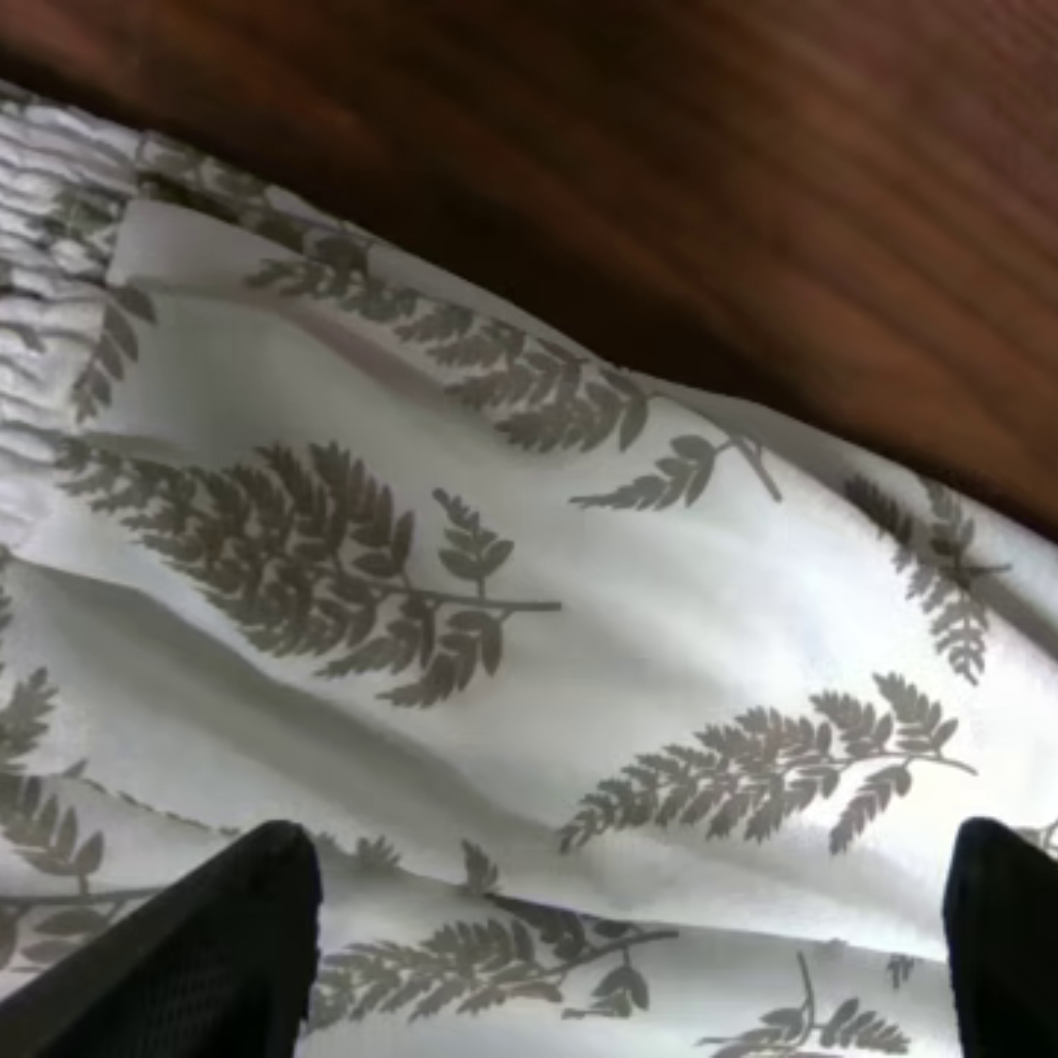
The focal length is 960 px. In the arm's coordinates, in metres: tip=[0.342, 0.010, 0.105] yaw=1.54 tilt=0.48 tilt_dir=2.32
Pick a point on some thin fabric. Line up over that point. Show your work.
Thin fabric: at (192, 542)
Going straight down, the gripper lands at: (427, 638)
Offset right in the image: about -0.044 m
Offset up in the image: about 0.021 m
Image right, in the arm's axes = (cos(yaw), sin(yaw)) = (cos(1.54), sin(1.54)) = (0.031, 1.000)
Image up, in the arm's axes = (-sin(yaw), cos(yaw)) = (-1.000, 0.031)
Move = offset right * image right + offset up * image up = -0.044 * (0.031, 1.000) + 0.021 * (-1.000, 0.031) = (-0.022, -0.043) m
Target = tip + move = (0.342, 0.010) + (-0.022, -0.043) = (0.320, -0.033) m
Length of the move = sqrt((-0.022)^2 + (-0.043)^2) = 0.048 m
Lined up to begin with (within 0.02 m)? 0.048 >= 0.02, so no
